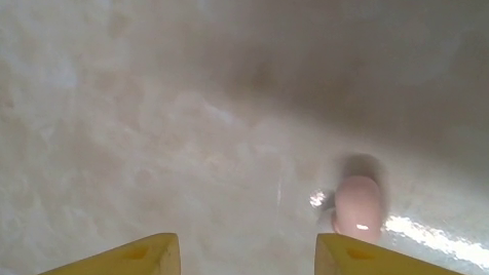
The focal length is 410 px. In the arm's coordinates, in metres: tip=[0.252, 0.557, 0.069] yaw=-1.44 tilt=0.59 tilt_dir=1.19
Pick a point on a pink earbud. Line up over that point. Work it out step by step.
Pink earbud: at (360, 204)
Where the gripper would land: (326, 177)
Offset right in the picture ≈ 0.013 m
Offset up in the picture ≈ -0.006 m
Picture right, in the arm's axes = (cos(yaw), sin(yaw)) = (cos(-1.44), sin(-1.44)) = (0.130, -0.991)
Picture up, in the arm's axes = (-sin(yaw), cos(yaw)) = (0.991, 0.130)
Move = offset right × picture right + offset up × picture up = 0.013 × (0.130, -0.991) + (-0.006) × (0.991, 0.130) = (-0.004, -0.014) m
New position = tip + move = (0.252, 0.557) + (-0.004, -0.014) = (0.248, 0.543) m
Distance to move = √((-0.004)² + (-0.014)²) = 0.015 m
Already lined up (within 0.02 m)? 0.015 < 0.02, so yes
